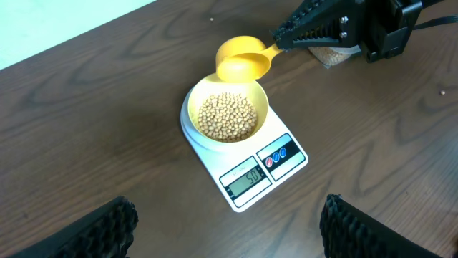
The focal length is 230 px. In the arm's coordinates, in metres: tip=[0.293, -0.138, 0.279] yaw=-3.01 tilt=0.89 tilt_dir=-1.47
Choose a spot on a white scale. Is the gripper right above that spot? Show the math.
White scale: pixel (250, 170)
Spot straight below the gripper: (221, 229)
Gap right in the picture ≈ 0.045 m
Gap up in the picture ≈ 0.087 m
Picture right, in the arm's axes = (cos(yaw), sin(yaw)) = (cos(-3.01), sin(-3.01)) = (-0.991, -0.131)
Picture up, in the arm's axes = (-sin(yaw), cos(yaw)) = (0.131, -0.991)
Move = gap right × picture right + gap up × picture up = 0.045 × (-0.991, -0.131) + 0.087 × (0.131, -0.991) = (-0.033, -0.092) m
New position = tip + move = (0.293, -0.138) + (-0.033, -0.092) = (0.260, -0.230) m
Distance to move = √((-0.033)² + (-0.092)²) = 0.098 m
Lined up (within 0.02 m)? 0.098 ≥ 0.02, so no
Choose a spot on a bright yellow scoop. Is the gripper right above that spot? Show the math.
Bright yellow scoop: pixel (236, 71)
Spot straight below the gripper: (221, 229)
Gap right in the picture ≈ 0.012 m
Gap up in the picture ≈ 0.173 m
Picture right, in the arm's axes = (cos(yaw), sin(yaw)) = (cos(-3.01), sin(-3.01)) = (-0.991, -0.131)
Picture up, in the arm's axes = (-sin(yaw), cos(yaw)) = (0.131, -0.991)
Move = gap right × picture right + gap up × picture up = 0.012 × (-0.991, -0.131) + 0.173 × (0.131, -0.991) = (0.011, -0.173) m
New position = tip + move = (0.293, -0.138) + (0.011, -0.173) = (0.304, -0.311) m
Distance to move = √(0.011² + (-0.173)²) = 0.173 m
Lined up (within 0.02 m)? 0.173 ≥ 0.02, so no
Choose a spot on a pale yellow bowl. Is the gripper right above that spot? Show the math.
Pale yellow bowl: pixel (210, 86)
Spot straight below the gripper: (221, 229)
Gap right in the picture ≈ -0.024 m
Gap up in the picture ≈ 0.211 m
Picture right, in the arm's axes = (cos(yaw), sin(yaw)) = (cos(-3.01), sin(-3.01)) = (-0.991, -0.131)
Picture up, in the arm's axes = (-sin(yaw), cos(yaw)) = (0.131, -0.991)
Move = gap right × picture right + gap up × picture up = -0.024 × (-0.991, -0.131) + 0.211 × (0.131, -0.991) = (0.051, -0.206) m
New position = tip + move = (0.293, -0.138) + (0.051, -0.206) = (0.344, -0.344) m
Distance to move = √(0.051² + (-0.206)²) = 0.212 m
Lined up (within 0.02 m)? 0.212 ≥ 0.02, so no
